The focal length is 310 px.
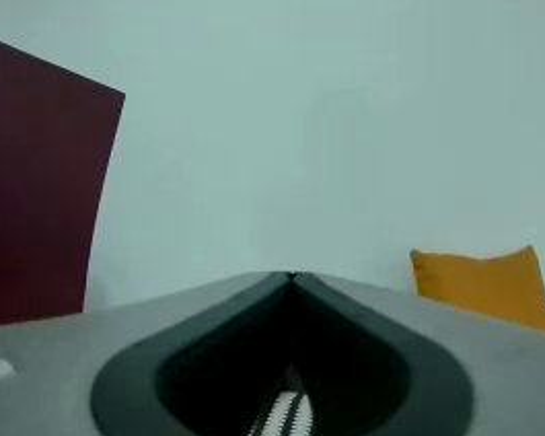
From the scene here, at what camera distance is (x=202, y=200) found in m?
1.03

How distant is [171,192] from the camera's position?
106.1cm

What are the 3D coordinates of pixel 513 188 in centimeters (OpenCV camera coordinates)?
(67.9, -4.4, 75.3)

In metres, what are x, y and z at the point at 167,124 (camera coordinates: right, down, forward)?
(-0.368, -0.307, 1.017)

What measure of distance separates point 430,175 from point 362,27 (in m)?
0.48

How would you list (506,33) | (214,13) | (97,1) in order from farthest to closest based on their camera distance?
(97,1)
(214,13)
(506,33)

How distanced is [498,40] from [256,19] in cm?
77.0

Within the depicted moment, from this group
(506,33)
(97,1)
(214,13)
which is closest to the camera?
(506,33)

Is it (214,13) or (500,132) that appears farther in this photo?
(214,13)

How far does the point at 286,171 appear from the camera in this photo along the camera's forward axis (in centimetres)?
93.1

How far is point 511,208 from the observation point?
76.7 centimetres

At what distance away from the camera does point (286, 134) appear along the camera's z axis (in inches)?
35.77

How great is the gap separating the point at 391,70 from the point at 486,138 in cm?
33.9

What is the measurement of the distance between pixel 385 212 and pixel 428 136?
0.821 feet

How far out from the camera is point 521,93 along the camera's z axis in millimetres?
687

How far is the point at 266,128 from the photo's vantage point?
0.92m

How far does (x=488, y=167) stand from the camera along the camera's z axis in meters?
0.76

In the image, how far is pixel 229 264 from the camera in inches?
41.20

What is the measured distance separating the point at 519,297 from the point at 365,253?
427 millimetres

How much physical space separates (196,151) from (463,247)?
0.87m

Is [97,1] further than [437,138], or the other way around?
[97,1]

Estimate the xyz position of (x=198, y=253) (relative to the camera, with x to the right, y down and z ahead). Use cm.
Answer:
(-24.7, 12.5, 107.5)

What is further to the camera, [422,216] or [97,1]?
[97,1]
